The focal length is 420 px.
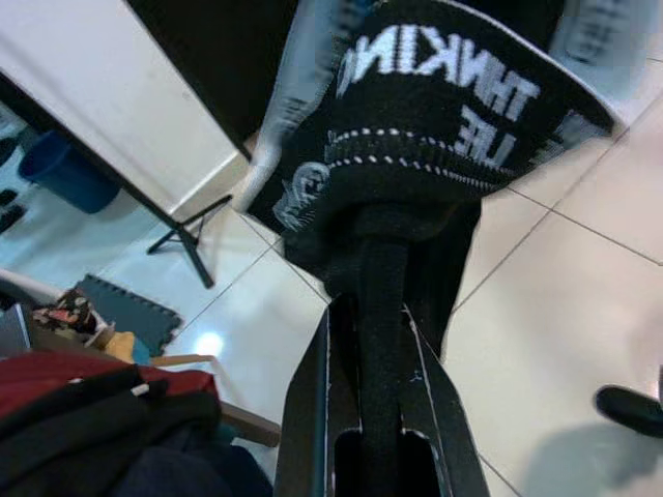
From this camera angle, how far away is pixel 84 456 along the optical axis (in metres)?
0.29

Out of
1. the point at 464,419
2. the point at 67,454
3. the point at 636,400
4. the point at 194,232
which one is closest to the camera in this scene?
the point at 464,419

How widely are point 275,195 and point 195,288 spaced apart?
3.860 feet

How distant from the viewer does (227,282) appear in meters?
1.20

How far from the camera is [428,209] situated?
0.08m

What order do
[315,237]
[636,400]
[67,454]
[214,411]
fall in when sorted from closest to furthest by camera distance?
1. [315,237]
2. [67,454]
3. [214,411]
4. [636,400]

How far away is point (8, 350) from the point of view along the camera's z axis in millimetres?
465

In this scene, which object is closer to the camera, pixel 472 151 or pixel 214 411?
pixel 472 151

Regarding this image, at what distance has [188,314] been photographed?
1193 mm

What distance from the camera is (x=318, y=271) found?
11.7cm

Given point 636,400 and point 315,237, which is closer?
point 315,237

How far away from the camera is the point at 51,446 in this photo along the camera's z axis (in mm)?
283

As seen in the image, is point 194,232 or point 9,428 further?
point 194,232

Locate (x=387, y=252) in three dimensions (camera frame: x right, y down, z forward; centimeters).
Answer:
(1.0, 0.1, 7.8)

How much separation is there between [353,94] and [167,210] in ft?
4.34

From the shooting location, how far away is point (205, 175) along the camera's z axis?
131.4 cm

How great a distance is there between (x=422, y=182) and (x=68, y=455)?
0.33 meters

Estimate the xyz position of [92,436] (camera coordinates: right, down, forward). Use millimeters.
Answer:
(-174, 136, 299)

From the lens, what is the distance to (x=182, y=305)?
1.21 meters

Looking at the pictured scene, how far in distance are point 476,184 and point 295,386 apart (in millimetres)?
54

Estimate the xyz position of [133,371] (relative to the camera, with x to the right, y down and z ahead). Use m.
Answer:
(-0.186, 0.114, 0.384)

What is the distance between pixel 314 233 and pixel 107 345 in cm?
79.5

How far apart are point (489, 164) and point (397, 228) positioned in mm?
27
